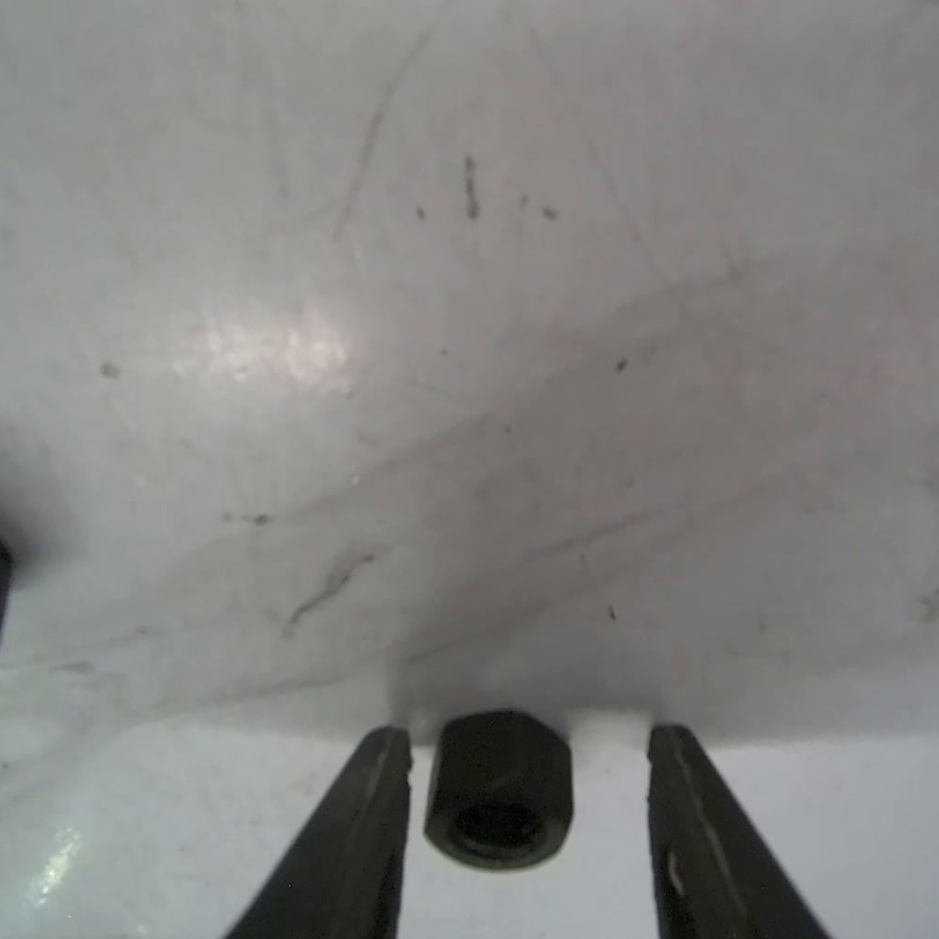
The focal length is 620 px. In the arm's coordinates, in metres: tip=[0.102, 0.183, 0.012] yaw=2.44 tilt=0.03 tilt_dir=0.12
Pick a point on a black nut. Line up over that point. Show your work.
Black nut: at (498, 798)
Spot straight below the gripper: (533, 761)
Error right in the picture ≈ -0.005 m
Error up in the picture ≈ -0.002 m
Picture right, in the arm's axes = (cos(yaw), sin(yaw)) = (cos(2.44), sin(2.44)) = (-0.764, 0.645)
Picture up, in the arm's axes = (-sin(yaw), cos(yaw)) = (-0.645, -0.764)
Move = error right × picture right + error up × picture up = -0.005 × (-0.764, 0.645) + (-0.002) × (-0.645, -0.764) = (0.005, -0.002) m
Goal = tip + move = (0.102, 0.183) + (0.005, -0.002) = (0.107, 0.181) m
Length of the move = √(0.005² + (-0.002)²) = 0.005 m
Lined up before the move (within 0.02 m)? 0.005 < 0.02, so yes
